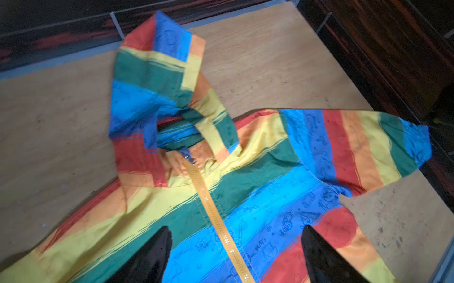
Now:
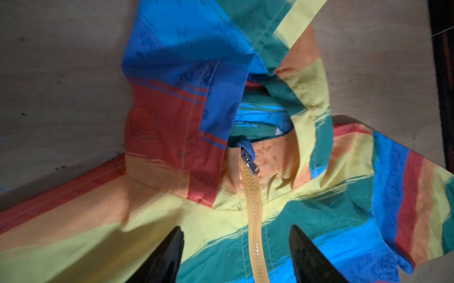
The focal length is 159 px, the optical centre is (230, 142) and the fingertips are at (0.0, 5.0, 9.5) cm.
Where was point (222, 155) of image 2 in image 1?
[160, 156]
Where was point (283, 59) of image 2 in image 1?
[191, 97]
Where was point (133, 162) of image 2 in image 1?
[122, 176]
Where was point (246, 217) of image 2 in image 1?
[194, 189]
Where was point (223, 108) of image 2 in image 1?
[151, 135]
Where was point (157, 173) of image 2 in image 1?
[135, 177]
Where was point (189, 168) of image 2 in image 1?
[148, 169]
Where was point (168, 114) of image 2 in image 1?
[129, 148]
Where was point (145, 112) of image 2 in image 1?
[120, 150]
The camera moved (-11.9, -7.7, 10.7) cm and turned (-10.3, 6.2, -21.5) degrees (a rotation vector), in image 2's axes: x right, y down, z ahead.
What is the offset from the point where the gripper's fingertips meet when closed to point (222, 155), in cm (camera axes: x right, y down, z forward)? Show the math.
Same point in image 1: (160, 156)
Lens distortion: small
With the camera's turn undone = (160, 156) rotated by (10.3, -6.2, 21.5) degrees = (143, 96)
Parallax in x = 143 - 222 = -79 px
Pixels from centre = 143 - 230 = -87 px
Depth = (focal length * move right - pixels from centre * move ahead) / parallax = (159 * (-11.9) - (-87) * 10.7) / (-79) = (-1892.1 - (-930.9)) / (-79) = -961.2 / (-79) = 12.2 cm
Right of the camera = (x - centre x) * depth / focal length = (222 - 230) * 12.2 / 159 = -0.6 cm
Down from the camera = (y - centre y) * depth / focal length = (155 - 142) * 12.2 / 159 = 1.0 cm
From the fingertips = (right, down, depth) - fingertips = (-0.6, 1.0, 12.2) - (0.0, 5.0, 9.5) = (-0.6, -4.0, 2.7) cm
Between the fingers? no
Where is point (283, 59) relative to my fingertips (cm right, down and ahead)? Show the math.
Same point in image 1: (191, 97)
Lens distortion: small
With the camera's turn undone = (191, 97) rotated by (10.3, -6.2, 21.5) degrees = (196, 47)
Parallax in x = 196 - 283 = -87 px
Pixels from centre = 196 - 230 = -34 px
Depth = (focal length * move right - pixels from centre * move ahead) / parallax = (159 * (-11.9) - (-34) * 10.7) / (-87) = (-1892.1 - (-363.8)) / (-87) = -1528.3 / (-87) = 17.6 cm
Right of the camera ≈ 5.9 cm
Down from the camera ≈ -8.7 cm
From the fingertips = (right, down, depth) - fingertips = (5.9, -8.7, 17.6) - (0.0, 5.0, 9.5) = (5.9, -13.7, 8.1) cm
Between the fingers? no
